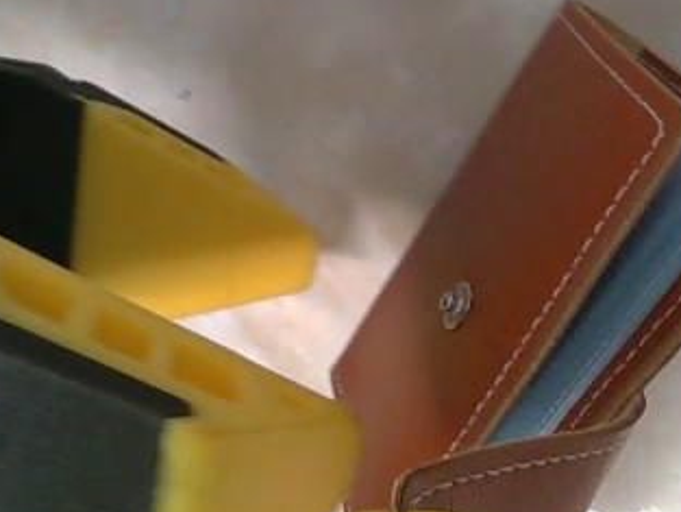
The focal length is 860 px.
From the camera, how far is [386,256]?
0.216 metres

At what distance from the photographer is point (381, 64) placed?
21.7 centimetres

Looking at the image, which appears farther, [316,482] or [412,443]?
[412,443]

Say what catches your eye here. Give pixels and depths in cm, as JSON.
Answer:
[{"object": "case", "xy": [499, 249], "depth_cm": 15.7}]

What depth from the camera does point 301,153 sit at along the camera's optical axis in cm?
23.6

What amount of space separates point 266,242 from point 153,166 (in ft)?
0.103

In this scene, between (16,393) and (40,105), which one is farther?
(40,105)

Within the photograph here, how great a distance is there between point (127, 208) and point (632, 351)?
0.385 feet

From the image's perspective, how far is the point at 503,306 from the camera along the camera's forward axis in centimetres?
15.0

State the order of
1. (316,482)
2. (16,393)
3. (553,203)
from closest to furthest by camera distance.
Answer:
(16,393), (316,482), (553,203)

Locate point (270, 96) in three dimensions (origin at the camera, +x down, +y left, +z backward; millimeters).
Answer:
(-45, 19, -244)

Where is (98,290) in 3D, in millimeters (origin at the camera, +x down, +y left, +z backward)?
(5, 31, -115)

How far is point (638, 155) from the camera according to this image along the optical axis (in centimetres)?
12.5

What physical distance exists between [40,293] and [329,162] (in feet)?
0.419

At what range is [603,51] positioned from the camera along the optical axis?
0.474 ft

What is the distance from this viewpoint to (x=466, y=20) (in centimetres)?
20.0

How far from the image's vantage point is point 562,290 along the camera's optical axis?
0.441 feet

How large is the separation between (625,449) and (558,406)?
38 millimetres
